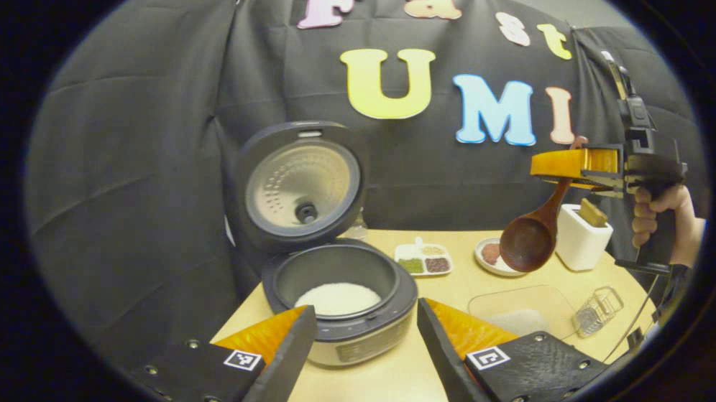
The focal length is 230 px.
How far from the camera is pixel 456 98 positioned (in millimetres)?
749

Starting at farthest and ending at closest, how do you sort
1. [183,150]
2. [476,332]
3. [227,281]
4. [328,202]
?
[227,281]
[183,150]
[328,202]
[476,332]

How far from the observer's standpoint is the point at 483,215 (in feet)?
2.91

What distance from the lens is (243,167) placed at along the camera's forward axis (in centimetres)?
30.6

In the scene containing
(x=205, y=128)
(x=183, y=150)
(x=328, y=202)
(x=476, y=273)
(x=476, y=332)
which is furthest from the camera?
(x=205, y=128)

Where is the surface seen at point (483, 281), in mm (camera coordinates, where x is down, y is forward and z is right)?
(256, 534, 345)

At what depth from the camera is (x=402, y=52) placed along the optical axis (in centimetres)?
70.3

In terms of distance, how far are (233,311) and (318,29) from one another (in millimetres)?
1446

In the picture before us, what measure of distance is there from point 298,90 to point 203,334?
3.961 ft

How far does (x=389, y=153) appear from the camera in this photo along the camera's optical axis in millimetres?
848

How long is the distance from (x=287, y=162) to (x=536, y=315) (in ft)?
2.14

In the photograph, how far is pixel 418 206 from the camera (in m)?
0.91

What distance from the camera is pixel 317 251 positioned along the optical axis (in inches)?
18.15

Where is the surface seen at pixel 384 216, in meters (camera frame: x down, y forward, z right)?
(0.072, 0.936, 0.110)

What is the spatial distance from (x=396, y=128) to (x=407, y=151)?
0.11m

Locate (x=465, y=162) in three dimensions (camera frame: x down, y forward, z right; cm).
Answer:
(-17.2, 82.7, 42.5)

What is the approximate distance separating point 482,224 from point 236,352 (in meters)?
1.03

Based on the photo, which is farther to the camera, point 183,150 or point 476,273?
point 183,150

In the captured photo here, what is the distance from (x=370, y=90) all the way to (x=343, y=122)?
173mm

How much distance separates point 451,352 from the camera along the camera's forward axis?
0.243ft

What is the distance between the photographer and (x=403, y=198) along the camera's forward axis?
35.55 inches

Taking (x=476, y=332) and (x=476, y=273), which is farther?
(x=476, y=273)

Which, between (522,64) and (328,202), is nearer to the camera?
(328,202)
